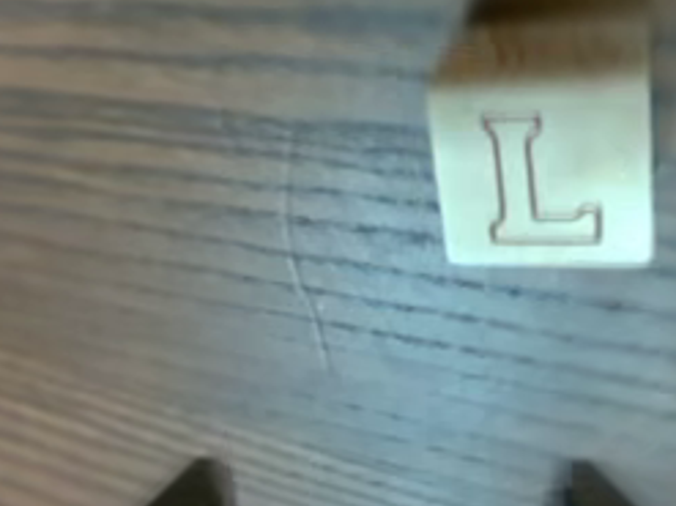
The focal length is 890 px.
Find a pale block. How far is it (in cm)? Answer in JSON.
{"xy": [540, 99], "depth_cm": 11.8}
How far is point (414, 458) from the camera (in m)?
0.19
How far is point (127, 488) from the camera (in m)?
0.22
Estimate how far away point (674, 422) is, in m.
0.17
